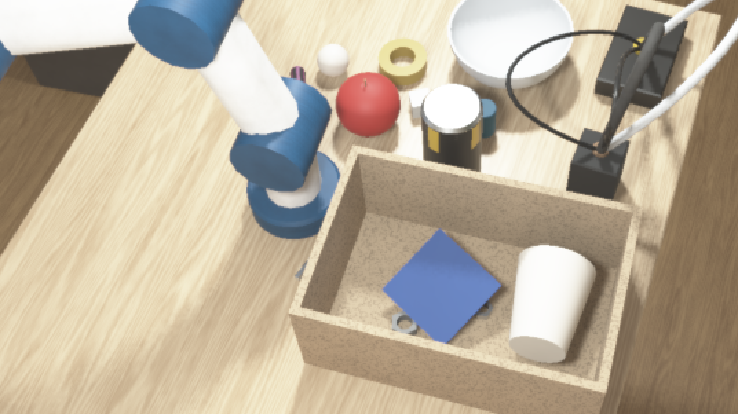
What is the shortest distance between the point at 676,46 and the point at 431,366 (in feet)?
1.719

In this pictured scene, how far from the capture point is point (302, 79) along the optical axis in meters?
1.239

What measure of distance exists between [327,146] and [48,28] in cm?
38.2

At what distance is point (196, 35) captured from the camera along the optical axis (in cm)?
87.7

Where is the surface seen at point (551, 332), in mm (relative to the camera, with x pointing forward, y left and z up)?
(981, -177, -122)

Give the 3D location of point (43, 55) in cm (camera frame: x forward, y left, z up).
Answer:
(230.3, 73.4, 34.1)

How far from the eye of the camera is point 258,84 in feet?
3.172

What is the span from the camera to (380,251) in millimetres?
1120

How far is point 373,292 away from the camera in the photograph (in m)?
1.094

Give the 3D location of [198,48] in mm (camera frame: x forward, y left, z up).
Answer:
(894, 149, 139)

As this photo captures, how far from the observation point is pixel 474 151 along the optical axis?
1101 mm

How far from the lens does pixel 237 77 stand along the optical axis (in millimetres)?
950

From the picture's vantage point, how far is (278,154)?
1004 mm

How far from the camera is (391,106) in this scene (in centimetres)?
116.2

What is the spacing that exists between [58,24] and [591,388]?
22.69 inches

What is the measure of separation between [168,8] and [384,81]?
0.361m
